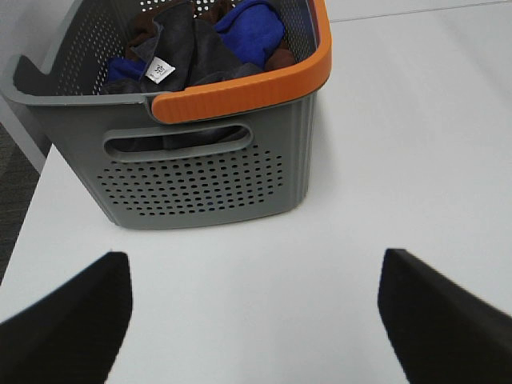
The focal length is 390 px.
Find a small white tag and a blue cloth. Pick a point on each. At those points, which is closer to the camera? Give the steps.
Small white tag: pixel (158, 70), depth ~ 43.9 cm
Blue cloth: pixel (251, 30), depth ~ 52.5 cm
Compare the depths: 43.9 < 52.5
Closer to the camera: small white tag
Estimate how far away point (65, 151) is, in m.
0.339
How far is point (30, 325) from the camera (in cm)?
7.8
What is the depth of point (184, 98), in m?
0.282
